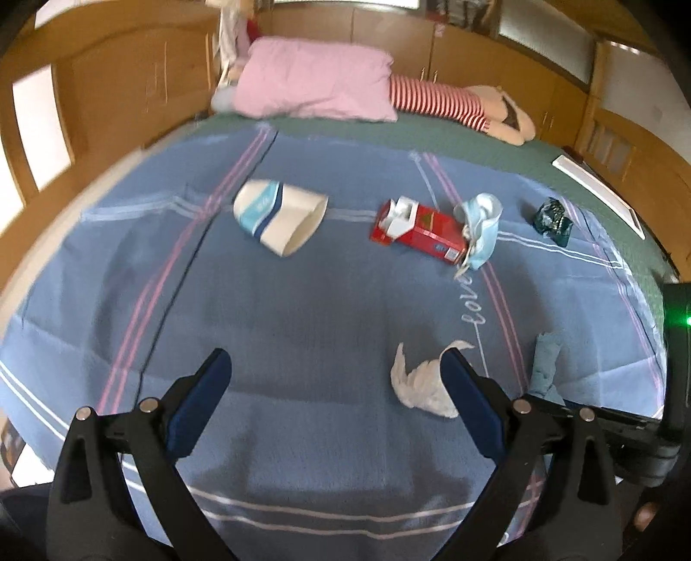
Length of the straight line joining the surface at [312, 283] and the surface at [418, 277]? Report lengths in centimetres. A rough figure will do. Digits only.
10
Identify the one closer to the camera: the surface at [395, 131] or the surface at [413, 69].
surface at [395, 131]
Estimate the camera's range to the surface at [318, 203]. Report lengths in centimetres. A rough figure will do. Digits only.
27
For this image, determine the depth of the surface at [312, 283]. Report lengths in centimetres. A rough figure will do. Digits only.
24
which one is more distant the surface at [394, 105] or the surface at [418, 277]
surface at [394, 105]
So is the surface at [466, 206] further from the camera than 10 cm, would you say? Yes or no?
Yes.
